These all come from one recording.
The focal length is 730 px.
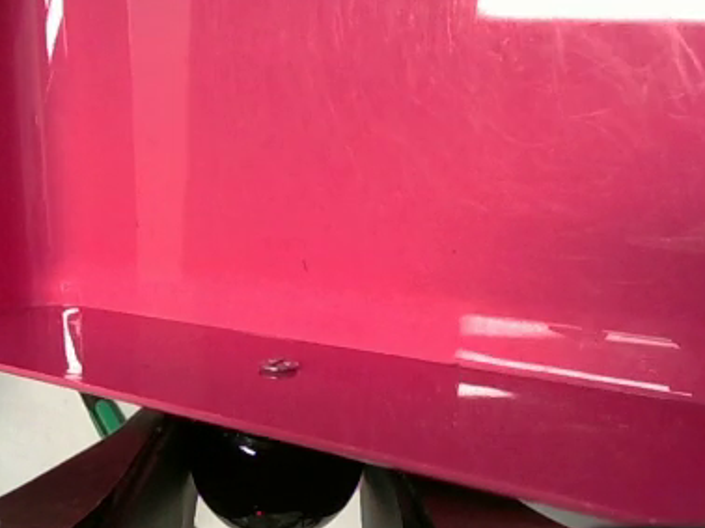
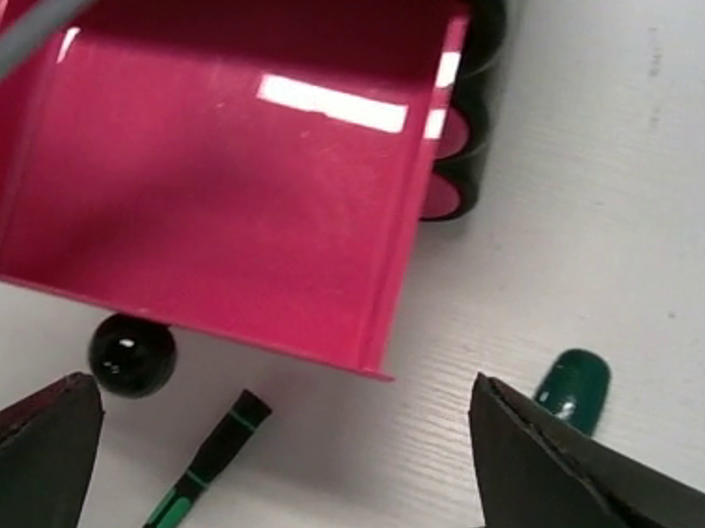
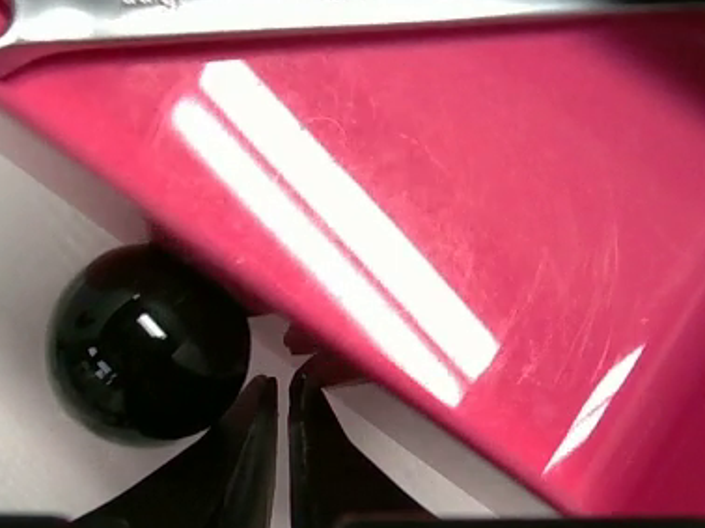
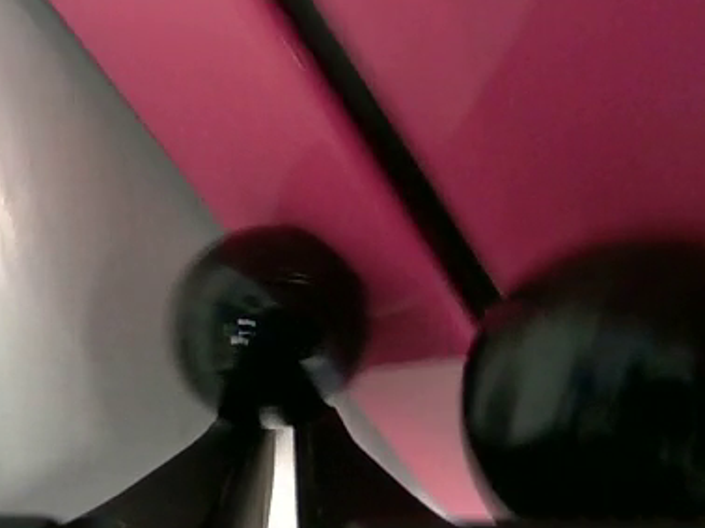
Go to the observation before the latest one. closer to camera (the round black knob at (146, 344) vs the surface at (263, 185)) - the round black knob at (146, 344)
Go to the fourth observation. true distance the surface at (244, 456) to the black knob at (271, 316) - 2.1 cm
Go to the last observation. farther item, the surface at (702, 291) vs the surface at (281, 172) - the surface at (281, 172)
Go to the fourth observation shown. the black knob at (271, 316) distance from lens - 10.8 cm
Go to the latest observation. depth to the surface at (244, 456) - 10.0 cm
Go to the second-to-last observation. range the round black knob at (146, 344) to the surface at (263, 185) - 4.3 cm
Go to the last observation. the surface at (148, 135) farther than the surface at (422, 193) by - 2.9 cm
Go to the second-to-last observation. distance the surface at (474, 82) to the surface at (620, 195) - 3.7 cm
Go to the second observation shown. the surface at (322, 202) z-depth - 26.9 cm
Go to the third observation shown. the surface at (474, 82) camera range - 14.9 cm
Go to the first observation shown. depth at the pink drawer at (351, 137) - 13.6 cm
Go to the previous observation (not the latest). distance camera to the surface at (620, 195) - 15.0 cm
